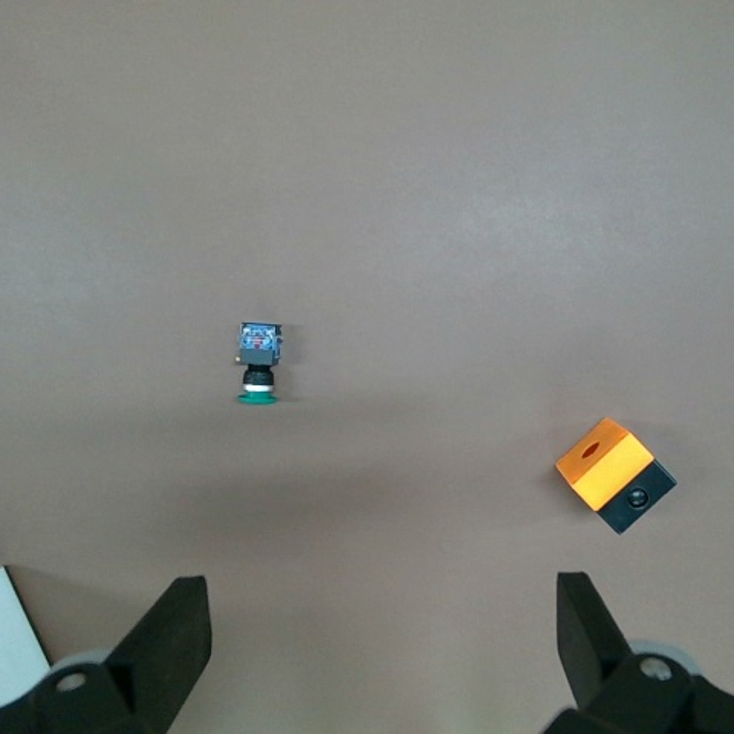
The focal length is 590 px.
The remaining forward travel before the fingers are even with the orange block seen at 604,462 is 35.4 cm.
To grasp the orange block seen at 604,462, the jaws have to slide right.
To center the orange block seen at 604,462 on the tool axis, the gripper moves 17.6 cm right and 6.4 cm down.
